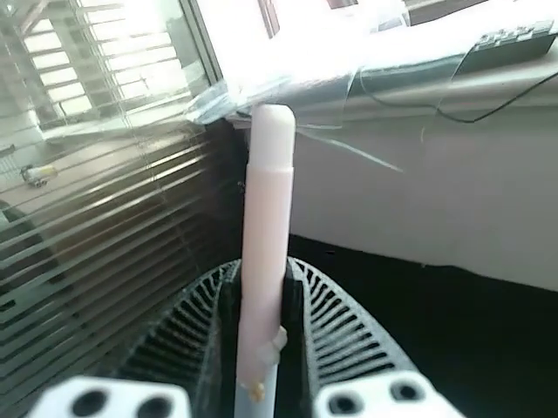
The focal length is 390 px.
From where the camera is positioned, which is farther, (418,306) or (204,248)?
(204,248)

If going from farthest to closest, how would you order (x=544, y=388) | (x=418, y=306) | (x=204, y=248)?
(x=204, y=248) → (x=418, y=306) → (x=544, y=388)

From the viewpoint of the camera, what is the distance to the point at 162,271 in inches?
27.97

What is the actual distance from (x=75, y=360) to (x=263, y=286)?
63.4 centimetres

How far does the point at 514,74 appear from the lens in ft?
1.225

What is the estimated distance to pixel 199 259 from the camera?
758 mm

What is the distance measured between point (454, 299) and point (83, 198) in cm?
57.3

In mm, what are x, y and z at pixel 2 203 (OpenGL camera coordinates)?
(-400, 8, -548)

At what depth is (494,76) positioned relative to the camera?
392 mm

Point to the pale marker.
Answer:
(268, 200)

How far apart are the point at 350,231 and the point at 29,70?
21.89 inches

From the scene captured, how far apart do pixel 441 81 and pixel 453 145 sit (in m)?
0.081

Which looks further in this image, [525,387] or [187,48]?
[187,48]

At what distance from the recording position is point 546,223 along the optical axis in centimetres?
43.8

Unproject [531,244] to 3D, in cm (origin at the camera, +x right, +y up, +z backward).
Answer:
(28.5, -4.2, -46.6)

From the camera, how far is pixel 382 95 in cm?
47.5

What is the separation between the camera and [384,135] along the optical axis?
1.768ft

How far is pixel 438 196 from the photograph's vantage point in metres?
0.526
